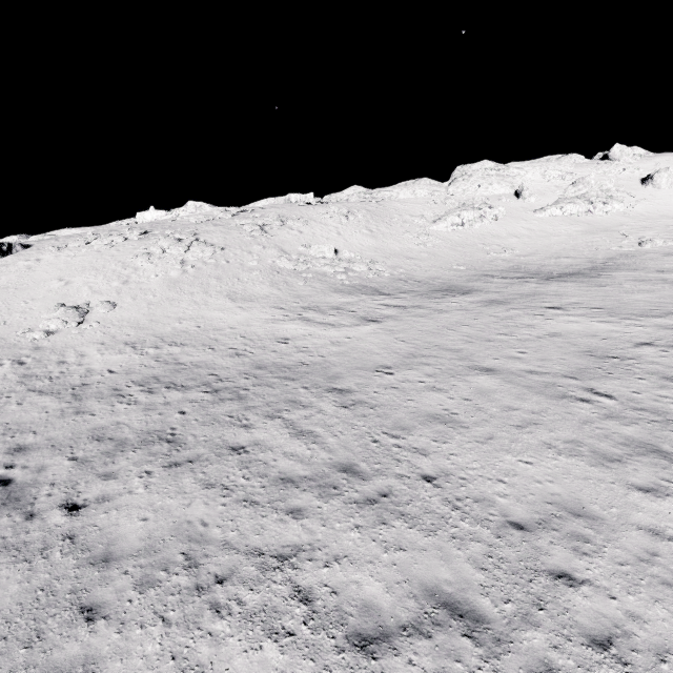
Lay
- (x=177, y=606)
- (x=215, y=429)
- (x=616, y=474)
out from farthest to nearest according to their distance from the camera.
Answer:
(x=215, y=429), (x=616, y=474), (x=177, y=606)

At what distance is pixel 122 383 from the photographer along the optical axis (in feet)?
50.5

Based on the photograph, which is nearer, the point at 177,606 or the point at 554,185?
the point at 177,606

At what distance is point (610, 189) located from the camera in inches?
1957

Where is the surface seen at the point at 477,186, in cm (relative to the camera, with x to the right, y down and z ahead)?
(2396, -2538, 5700)

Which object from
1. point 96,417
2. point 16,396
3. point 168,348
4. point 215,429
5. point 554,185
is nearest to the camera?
point 215,429

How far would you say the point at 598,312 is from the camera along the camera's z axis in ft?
65.0

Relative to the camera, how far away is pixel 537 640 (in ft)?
19.2

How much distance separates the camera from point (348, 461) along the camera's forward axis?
390 inches

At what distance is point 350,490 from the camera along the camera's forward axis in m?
8.87

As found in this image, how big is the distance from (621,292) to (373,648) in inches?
1059

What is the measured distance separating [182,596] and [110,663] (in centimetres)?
126

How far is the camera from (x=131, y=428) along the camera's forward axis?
12.0m

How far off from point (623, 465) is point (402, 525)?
6821 mm

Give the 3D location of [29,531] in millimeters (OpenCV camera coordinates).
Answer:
(-7373, 4692, 8094)

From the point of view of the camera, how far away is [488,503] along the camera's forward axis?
27.7 ft

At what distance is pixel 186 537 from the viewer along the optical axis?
772 centimetres

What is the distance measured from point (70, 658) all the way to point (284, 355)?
1231cm

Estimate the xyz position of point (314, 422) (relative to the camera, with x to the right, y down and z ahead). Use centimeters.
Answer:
(-75, 298, 1169)

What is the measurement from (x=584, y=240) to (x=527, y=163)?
112ft

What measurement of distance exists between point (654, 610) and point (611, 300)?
20.9 meters

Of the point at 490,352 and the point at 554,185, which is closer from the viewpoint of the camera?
the point at 490,352

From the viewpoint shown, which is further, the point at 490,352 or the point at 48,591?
the point at 490,352
